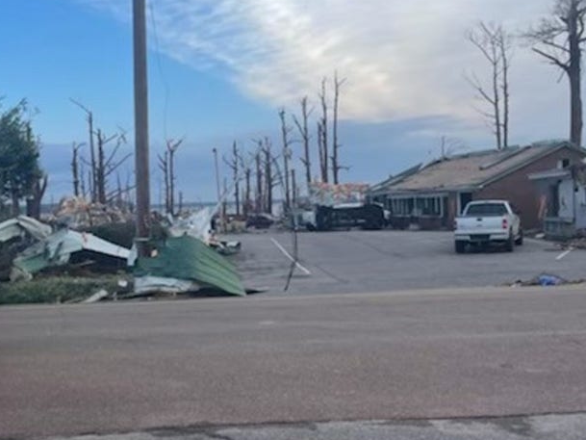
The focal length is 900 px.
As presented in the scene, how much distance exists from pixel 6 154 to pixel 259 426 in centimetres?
3521

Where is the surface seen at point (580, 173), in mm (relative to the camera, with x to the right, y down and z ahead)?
(12548, -2015, 40112)

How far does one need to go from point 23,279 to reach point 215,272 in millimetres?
5169

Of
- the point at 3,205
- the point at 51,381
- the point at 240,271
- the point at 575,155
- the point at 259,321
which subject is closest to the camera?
the point at 51,381

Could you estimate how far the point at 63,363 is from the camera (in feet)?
31.1

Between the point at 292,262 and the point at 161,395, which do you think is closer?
the point at 161,395

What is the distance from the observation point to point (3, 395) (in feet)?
25.9

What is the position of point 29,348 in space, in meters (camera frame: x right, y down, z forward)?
(-3.20, 1.55, 10.74)

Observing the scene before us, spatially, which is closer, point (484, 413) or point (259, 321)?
point (484, 413)

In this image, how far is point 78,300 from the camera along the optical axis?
1999 cm

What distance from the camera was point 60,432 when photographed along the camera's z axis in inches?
261

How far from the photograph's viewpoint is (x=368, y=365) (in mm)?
9111

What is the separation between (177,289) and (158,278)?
1.91 ft

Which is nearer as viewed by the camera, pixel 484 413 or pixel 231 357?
pixel 484 413

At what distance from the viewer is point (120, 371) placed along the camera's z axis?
29.4ft

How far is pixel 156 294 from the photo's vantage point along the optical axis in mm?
20406

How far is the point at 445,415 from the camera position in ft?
23.2

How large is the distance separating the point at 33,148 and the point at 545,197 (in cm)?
2631

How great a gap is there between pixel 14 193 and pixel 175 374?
115 feet

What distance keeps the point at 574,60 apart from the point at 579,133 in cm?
512

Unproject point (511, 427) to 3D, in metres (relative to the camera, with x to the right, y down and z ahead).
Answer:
(1.61, 1.53, 6.72)

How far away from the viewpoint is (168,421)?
6.95 meters

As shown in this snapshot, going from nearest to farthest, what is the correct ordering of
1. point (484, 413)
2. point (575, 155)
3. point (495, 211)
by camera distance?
point (484, 413) < point (495, 211) < point (575, 155)
